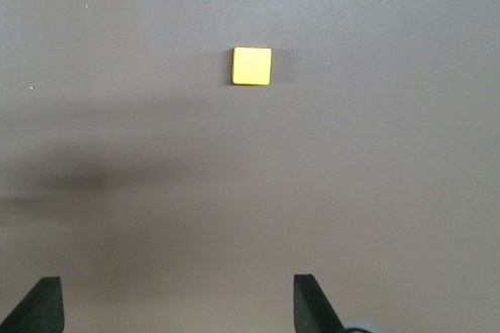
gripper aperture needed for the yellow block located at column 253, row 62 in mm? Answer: approx. 51 mm
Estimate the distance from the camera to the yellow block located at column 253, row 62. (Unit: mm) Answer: approx. 549 mm
